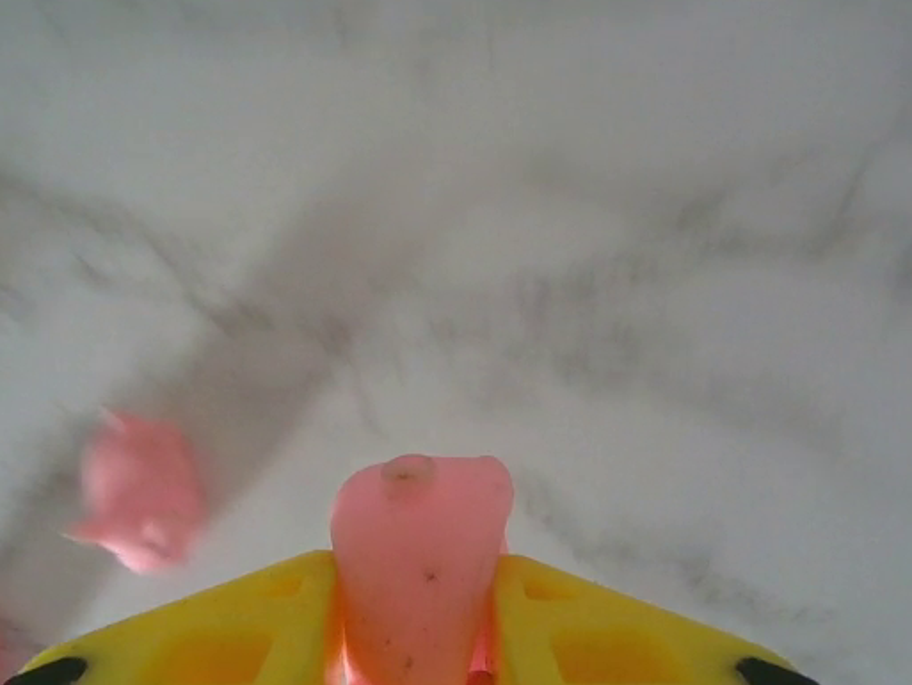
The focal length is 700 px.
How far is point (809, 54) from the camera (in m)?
0.219
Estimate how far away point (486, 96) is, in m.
0.229
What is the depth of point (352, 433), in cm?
22.4
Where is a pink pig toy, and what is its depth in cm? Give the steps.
Pixel: (143, 484)
Opposite edges: (128, 566), (159, 420)
Span in pixels = sqrt((159 - 128)^2 + (566 - 420)^2) = 149 px
Real span ≈ 4.4 cm
Depth = focal length * real span / span in pixels = 700 * 4.4 / 149 = 20.7 cm
